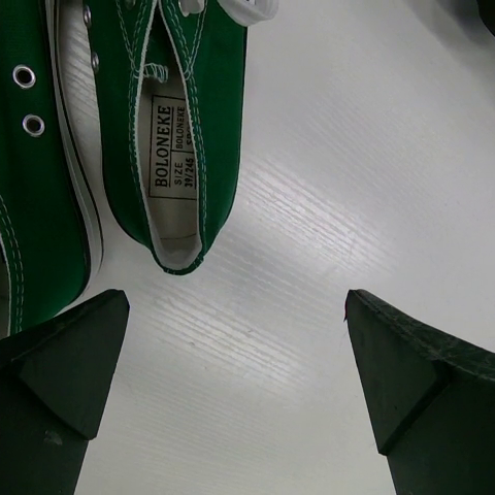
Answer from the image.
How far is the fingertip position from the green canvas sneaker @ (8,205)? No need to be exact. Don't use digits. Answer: nine centimetres
